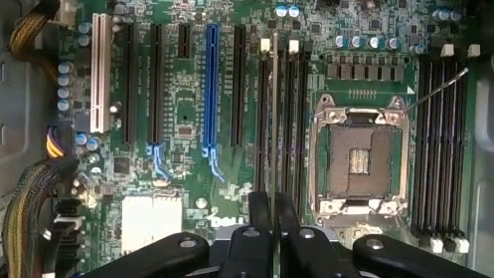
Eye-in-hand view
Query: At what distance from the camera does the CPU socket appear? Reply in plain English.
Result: Roughly 11.9 inches from the viewpoint.
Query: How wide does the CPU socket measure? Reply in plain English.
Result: Best guess: 3.0 inches.
